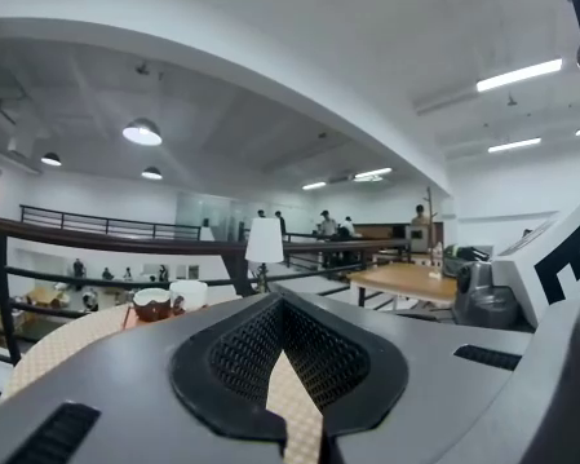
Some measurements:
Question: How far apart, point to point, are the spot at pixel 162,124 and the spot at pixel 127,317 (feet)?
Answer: 15.0 ft

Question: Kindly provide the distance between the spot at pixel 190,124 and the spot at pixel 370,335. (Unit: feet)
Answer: 15.3 ft

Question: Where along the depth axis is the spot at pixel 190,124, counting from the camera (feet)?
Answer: 11.4 ft

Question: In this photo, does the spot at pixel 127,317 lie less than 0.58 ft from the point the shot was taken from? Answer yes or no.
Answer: no

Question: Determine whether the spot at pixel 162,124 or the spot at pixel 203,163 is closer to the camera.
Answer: the spot at pixel 162,124

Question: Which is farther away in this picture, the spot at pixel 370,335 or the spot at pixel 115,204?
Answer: the spot at pixel 115,204

